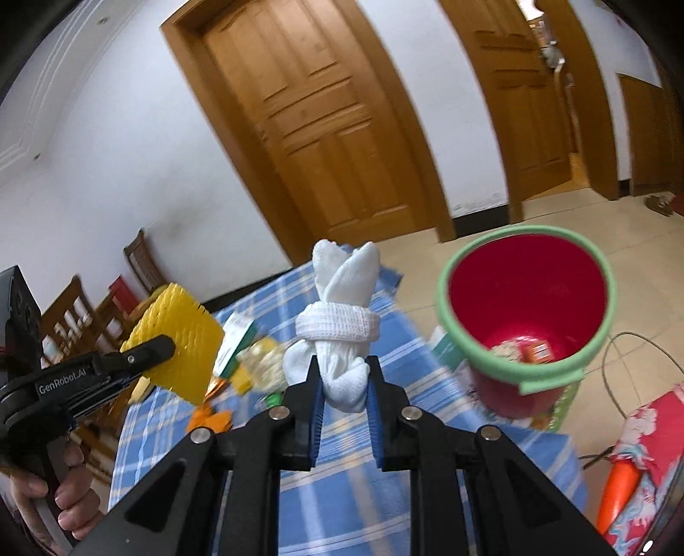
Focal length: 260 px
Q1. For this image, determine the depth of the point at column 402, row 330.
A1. Its depth is about 0.275 m.

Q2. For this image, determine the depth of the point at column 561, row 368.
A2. Its depth is about 0.181 m.

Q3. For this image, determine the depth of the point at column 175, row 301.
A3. Its depth is about 0.170 m.

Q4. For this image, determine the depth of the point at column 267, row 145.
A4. Its depth is about 1.350 m.

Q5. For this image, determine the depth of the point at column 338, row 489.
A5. Its depth is about 0.167 m.

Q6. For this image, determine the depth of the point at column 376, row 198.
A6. Its depth is about 1.480 m.

